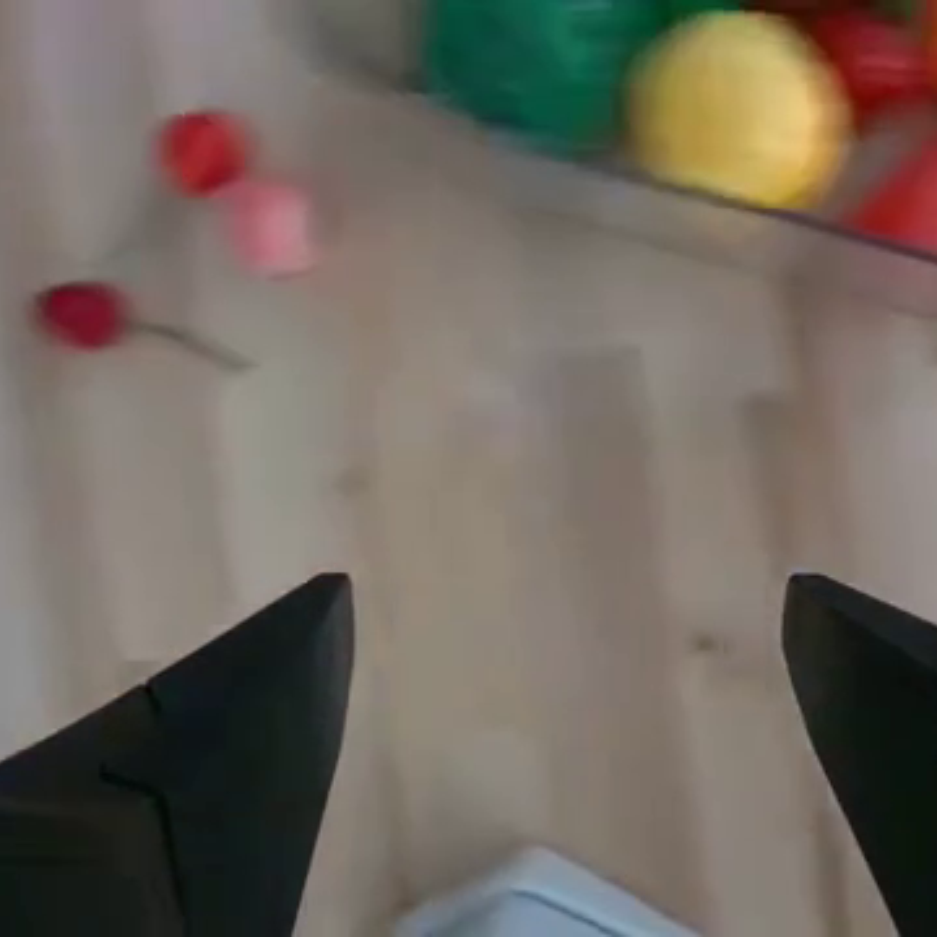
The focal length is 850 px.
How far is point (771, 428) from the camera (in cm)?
25.5
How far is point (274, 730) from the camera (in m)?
0.077
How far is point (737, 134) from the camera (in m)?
0.203
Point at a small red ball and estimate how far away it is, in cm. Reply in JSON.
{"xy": [199, 144], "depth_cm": 24.6}
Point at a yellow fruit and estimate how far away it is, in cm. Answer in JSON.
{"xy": [737, 102], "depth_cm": 20.3}
